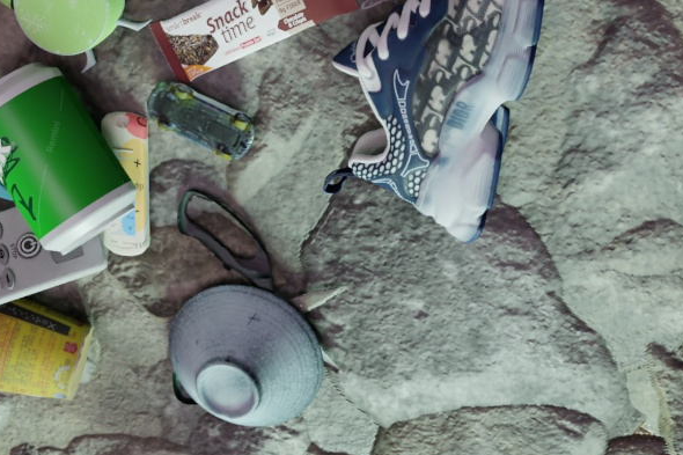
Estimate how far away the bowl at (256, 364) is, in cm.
88.2
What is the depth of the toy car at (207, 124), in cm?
84.5
